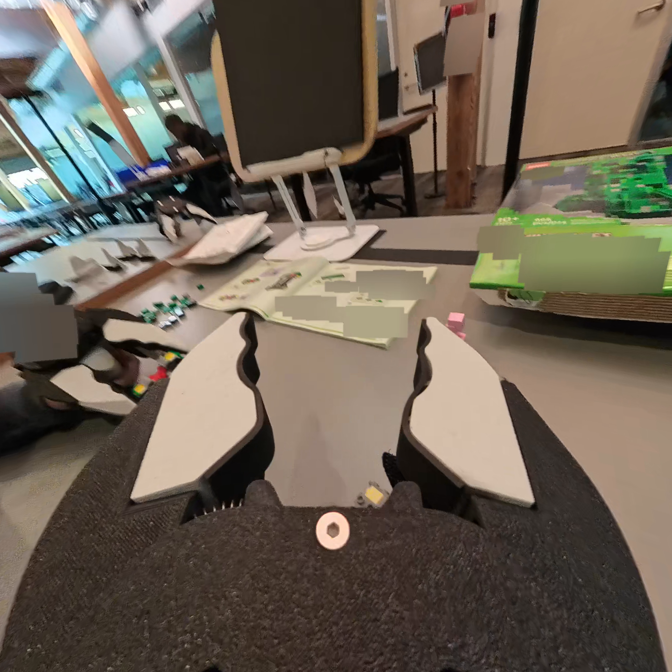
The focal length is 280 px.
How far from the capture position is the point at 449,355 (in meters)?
0.098

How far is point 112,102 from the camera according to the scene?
4.019 meters

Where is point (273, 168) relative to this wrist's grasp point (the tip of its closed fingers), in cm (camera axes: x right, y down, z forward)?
(-11.6, -30.1, 37.8)

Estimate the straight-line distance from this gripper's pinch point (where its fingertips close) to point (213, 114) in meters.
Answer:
6.355

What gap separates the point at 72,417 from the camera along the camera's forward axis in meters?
0.340

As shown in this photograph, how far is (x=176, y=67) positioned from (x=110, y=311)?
6.468 meters

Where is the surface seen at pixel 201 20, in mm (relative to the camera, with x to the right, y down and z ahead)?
(-1911, -4476, 4004)

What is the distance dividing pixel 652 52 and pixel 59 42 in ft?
21.267

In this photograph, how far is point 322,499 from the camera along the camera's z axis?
20.7cm

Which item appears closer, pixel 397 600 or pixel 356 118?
pixel 397 600

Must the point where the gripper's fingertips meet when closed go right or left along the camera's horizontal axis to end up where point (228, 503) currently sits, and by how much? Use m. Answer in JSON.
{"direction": "left", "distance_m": 0.026}

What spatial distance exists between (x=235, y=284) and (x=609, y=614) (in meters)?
0.590

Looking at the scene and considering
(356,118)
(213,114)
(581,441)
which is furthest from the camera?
(213,114)

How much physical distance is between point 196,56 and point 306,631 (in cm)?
650.4

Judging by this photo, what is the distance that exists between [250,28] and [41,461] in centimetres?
67.9

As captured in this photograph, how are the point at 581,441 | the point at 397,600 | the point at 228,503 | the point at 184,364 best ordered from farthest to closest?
1. the point at 581,441
2. the point at 184,364
3. the point at 228,503
4. the point at 397,600

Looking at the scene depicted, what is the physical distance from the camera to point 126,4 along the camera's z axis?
4.246 meters

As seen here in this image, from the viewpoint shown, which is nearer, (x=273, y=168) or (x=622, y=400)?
(x=622, y=400)

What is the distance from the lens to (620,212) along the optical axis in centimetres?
26.2

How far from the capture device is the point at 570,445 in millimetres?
195

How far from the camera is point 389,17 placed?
2835 millimetres

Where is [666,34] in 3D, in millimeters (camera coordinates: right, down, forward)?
(2480, -2267, 2117)

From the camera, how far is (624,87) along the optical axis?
2.374m

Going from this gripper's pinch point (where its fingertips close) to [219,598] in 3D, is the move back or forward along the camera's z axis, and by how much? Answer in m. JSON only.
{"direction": "back", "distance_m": 0.102}

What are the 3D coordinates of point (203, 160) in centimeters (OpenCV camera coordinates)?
(-135.1, -179.2, 288.4)

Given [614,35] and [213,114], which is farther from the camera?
[213,114]

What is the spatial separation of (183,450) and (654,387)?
12.15 inches
